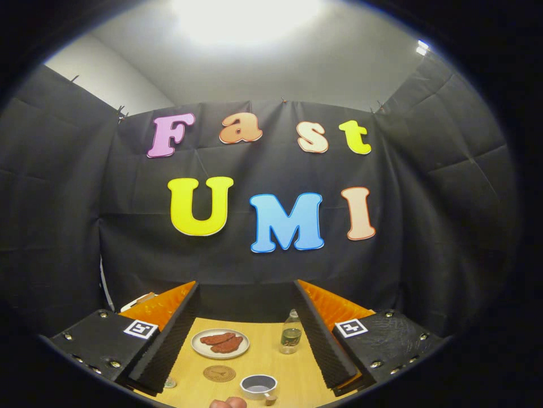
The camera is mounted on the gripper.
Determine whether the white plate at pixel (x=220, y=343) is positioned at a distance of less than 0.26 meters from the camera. nope
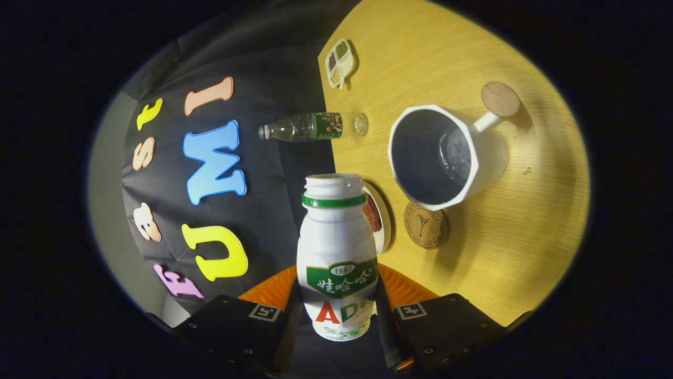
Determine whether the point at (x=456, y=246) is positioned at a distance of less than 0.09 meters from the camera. nope
